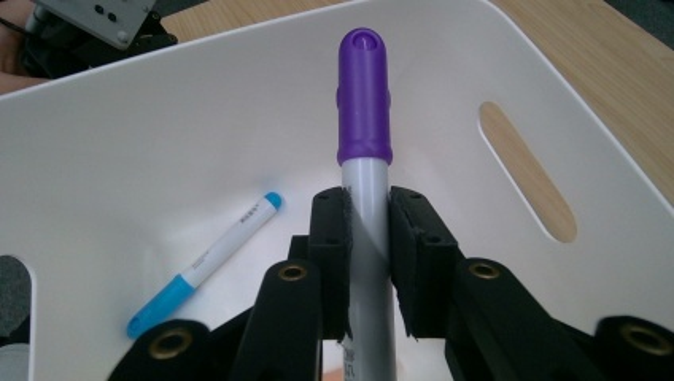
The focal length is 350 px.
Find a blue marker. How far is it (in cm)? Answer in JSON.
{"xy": [207, 262], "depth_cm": 24.4}
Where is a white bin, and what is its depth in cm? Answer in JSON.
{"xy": [558, 103], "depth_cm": 14.2}
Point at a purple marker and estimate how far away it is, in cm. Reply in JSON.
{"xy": [363, 111], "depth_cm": 10.9}
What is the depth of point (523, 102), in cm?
16.0
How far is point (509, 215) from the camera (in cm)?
19.6
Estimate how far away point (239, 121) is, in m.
0.20
